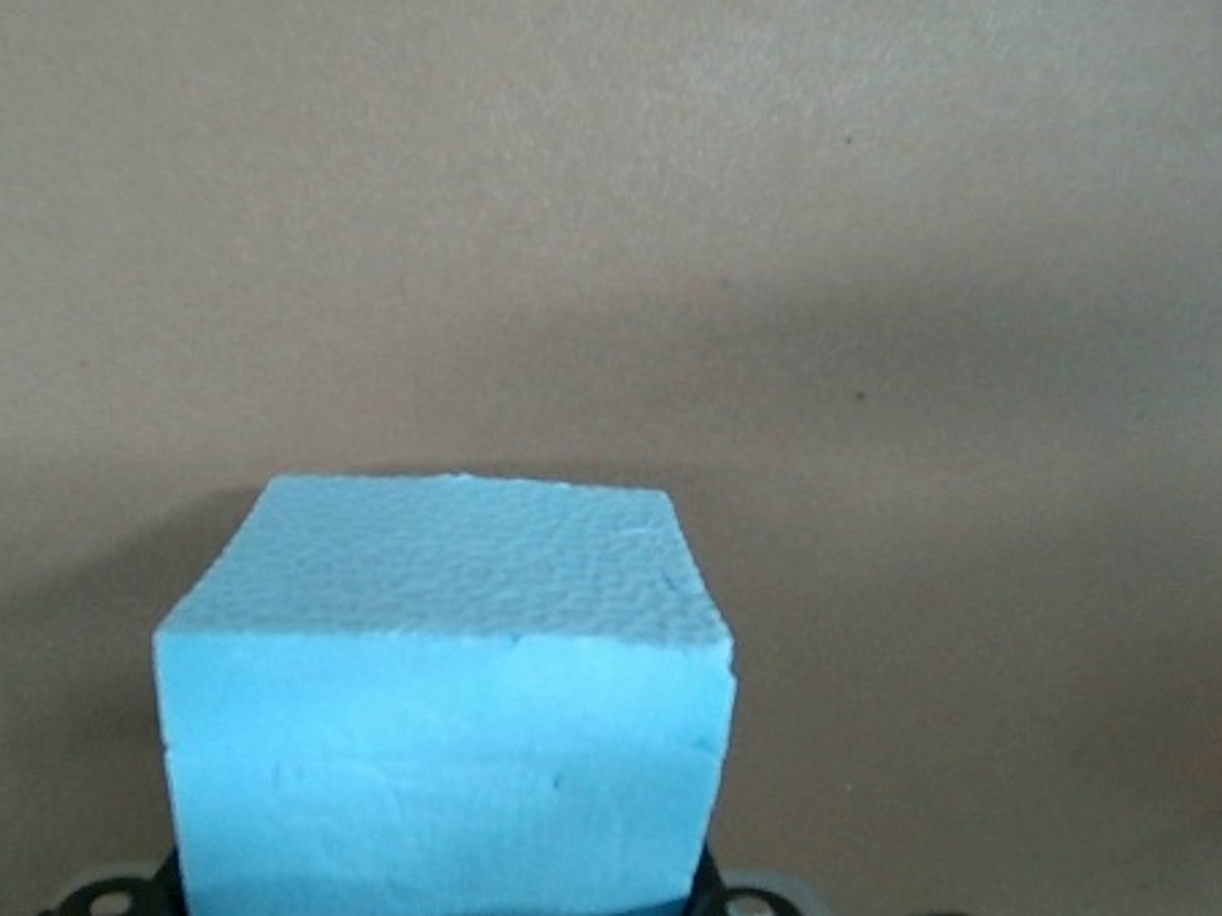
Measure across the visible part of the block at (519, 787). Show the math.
Physical size: about 5.5 cm
Endpoints: (172, 787), (716, 787)
Size in the image = 716 - 172 = 544 px
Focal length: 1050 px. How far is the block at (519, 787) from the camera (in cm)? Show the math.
Distance = focal length * physical size / size in the image = 1050 * 5.5 / 544 = 10.6 cm
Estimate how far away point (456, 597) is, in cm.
11.3
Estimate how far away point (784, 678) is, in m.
0.193
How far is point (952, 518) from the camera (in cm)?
19.8
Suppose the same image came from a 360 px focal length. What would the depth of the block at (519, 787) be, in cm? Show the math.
Distance = focal length * physical size / size in the image = 360 * 5.5 / 544 = 3.6 cm
